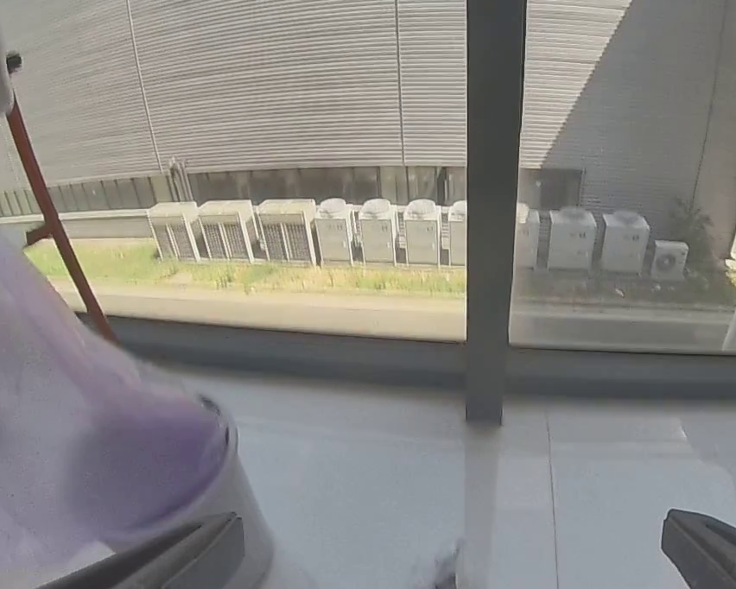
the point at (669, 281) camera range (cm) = 73.1
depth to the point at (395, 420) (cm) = 80.5
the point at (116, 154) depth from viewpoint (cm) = 92.4
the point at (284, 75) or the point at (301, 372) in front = point at (284, 75)
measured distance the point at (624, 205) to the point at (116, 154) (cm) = 104.2
